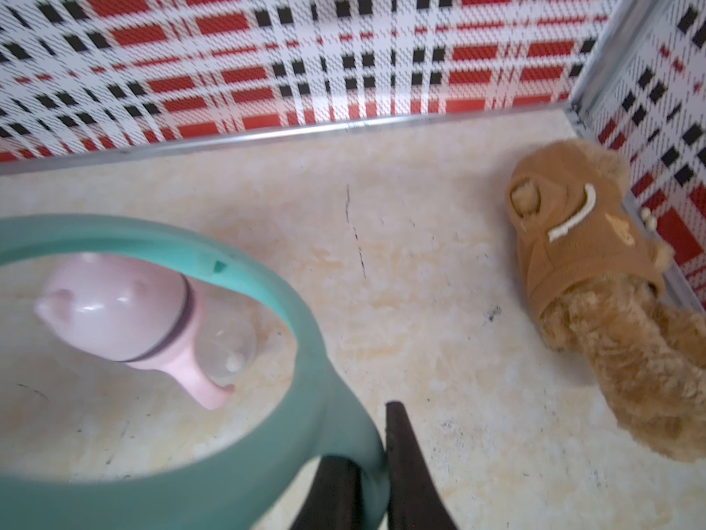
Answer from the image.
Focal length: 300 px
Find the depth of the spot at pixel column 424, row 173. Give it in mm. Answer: 441
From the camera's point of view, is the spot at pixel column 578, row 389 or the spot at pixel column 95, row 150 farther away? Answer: spot at pixel column 95, row 150
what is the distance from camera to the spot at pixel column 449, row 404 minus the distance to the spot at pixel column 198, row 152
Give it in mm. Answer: -207
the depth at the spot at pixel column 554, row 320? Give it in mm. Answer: 277
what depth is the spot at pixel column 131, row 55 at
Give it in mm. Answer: 435
